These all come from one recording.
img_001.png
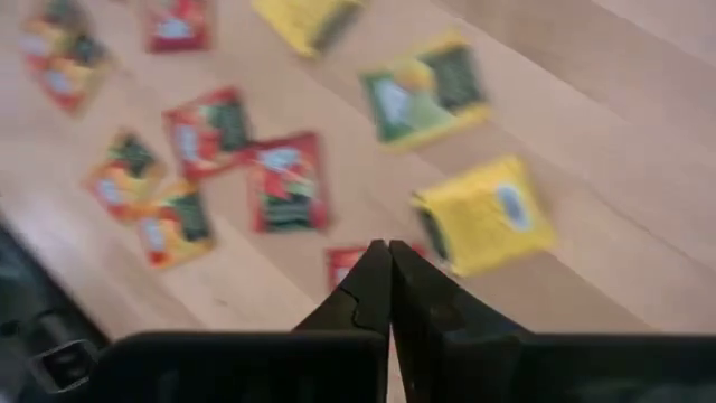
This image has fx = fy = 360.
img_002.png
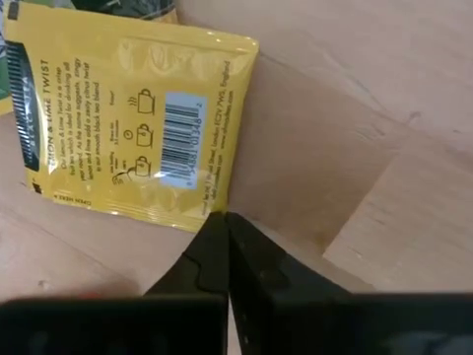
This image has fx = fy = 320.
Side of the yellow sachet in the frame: left.
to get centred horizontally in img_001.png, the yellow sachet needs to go left.
